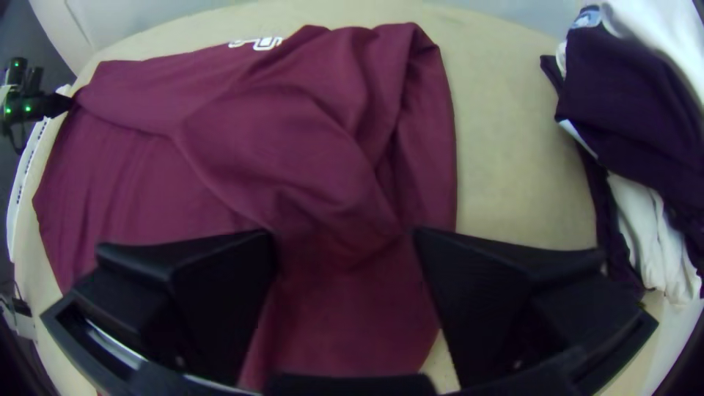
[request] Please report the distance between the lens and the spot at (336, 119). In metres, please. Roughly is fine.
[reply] Approximately 0.15 m.
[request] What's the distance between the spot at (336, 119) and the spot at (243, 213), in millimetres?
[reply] Approximately 77 mm.
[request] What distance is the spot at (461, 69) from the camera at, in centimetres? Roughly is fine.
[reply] Approximately 20 cm.
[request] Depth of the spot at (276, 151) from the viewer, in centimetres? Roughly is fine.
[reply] Approximately 14 cm.
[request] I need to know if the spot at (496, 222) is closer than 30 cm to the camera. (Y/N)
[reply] Y.
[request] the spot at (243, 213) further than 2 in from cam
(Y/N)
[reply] Y.
